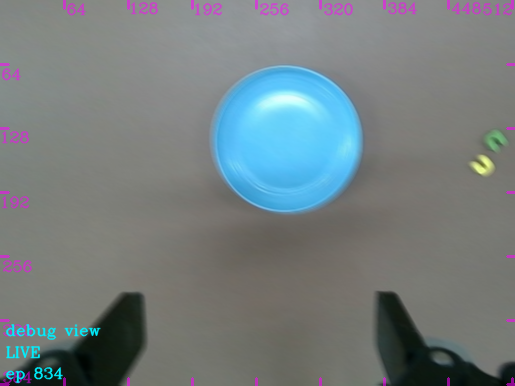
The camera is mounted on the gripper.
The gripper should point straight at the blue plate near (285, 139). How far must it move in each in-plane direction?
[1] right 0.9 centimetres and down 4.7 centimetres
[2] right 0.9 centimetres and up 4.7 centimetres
2
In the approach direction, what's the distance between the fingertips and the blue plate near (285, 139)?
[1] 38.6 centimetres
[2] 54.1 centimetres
1
